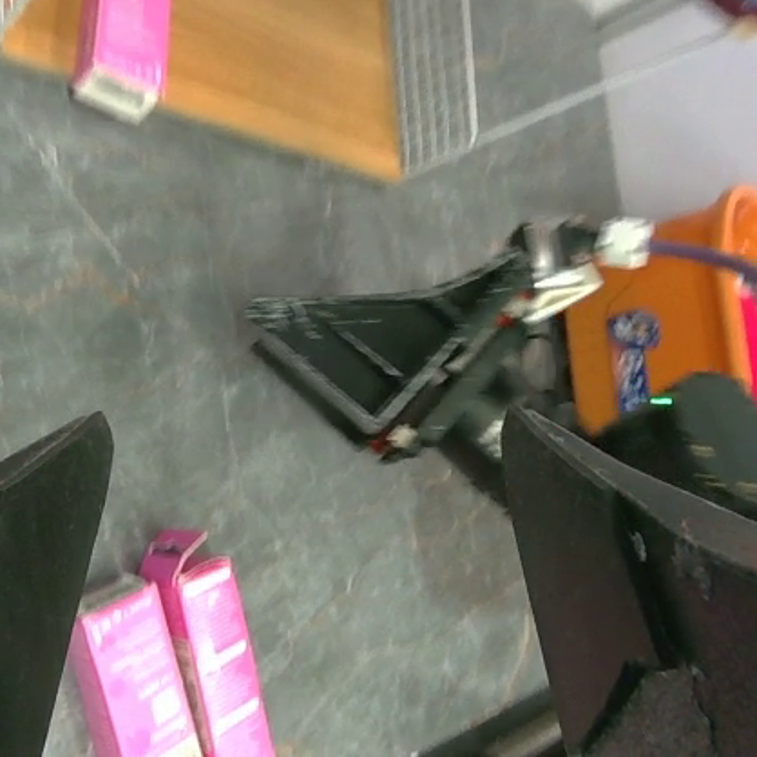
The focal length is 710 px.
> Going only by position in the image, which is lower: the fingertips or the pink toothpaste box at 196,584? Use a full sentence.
The pink toothpaste box at 196,584 is lower in the image.
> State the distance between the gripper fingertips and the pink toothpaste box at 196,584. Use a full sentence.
The Euclidean distance from the gripper fingertips to the pink toothpaste box at 196,584 is 22.1 centimeters.
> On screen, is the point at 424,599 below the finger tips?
Yes.
